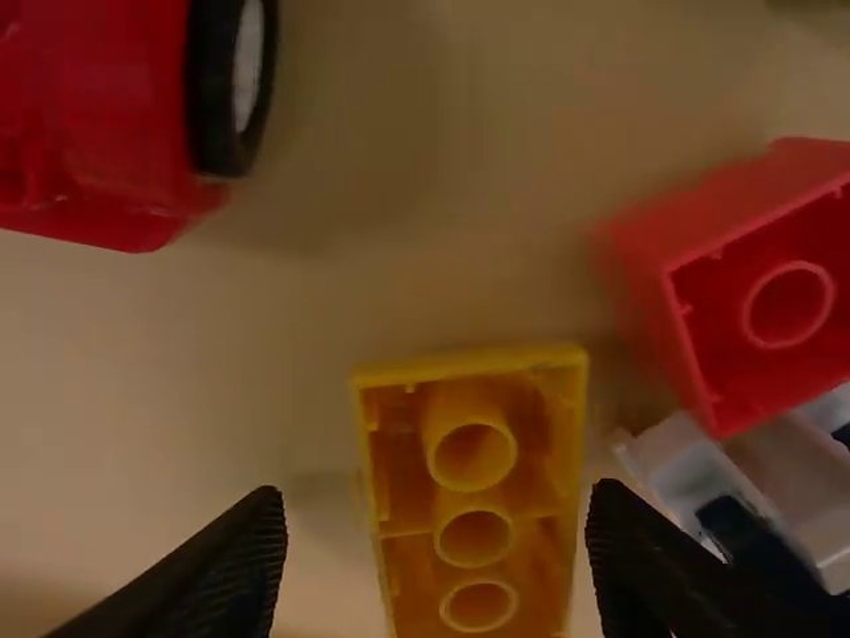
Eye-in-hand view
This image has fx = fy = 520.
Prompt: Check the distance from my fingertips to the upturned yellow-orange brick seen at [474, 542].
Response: 1.2 centimeters.

